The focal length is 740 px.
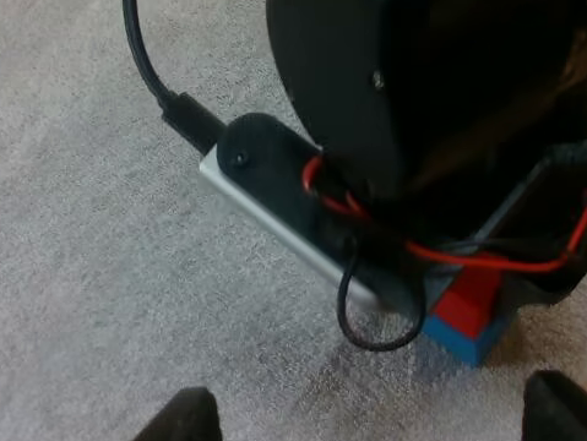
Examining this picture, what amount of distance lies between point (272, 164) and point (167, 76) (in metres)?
0.301

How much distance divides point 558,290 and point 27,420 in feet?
0.996

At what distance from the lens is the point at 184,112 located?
269mm

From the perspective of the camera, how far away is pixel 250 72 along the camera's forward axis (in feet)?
1.643

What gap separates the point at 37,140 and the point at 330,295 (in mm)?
237

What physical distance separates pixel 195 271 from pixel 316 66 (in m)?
0.277

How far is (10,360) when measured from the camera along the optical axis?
0.445 metres

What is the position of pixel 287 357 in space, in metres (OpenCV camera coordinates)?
(-0.003, 0.074, 0.407)

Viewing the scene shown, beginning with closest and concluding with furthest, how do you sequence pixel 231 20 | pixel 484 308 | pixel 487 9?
pixel 487 9 < pixel 484 308 < pixel 231 20

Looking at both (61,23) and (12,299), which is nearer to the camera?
(12,299)

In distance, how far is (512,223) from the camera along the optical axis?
21.4 cm

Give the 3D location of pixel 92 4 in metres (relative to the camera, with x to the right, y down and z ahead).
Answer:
(-0.149, -0.161, 0.563)

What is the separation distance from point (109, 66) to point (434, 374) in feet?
1.023

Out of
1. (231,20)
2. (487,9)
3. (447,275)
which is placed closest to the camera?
(487,9)

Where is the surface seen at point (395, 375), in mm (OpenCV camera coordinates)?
(53, 81, 389)

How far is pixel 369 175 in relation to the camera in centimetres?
19.3

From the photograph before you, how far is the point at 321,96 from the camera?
19.0cm

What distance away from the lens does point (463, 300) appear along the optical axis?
308mm

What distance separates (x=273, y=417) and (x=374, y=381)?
0.056 metres

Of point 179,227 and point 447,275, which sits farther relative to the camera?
point 179,227

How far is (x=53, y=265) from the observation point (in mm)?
468

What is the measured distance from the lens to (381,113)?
0.166 metres
